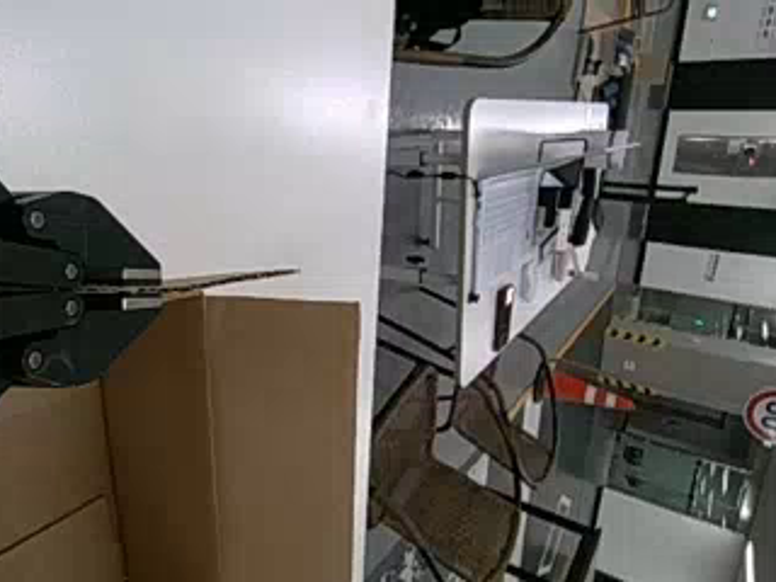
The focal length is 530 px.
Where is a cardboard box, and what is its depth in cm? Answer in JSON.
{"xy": [229, 389], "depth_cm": 27.8}
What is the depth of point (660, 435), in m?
7.96
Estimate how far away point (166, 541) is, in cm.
31.5
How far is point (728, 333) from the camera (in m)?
7.77
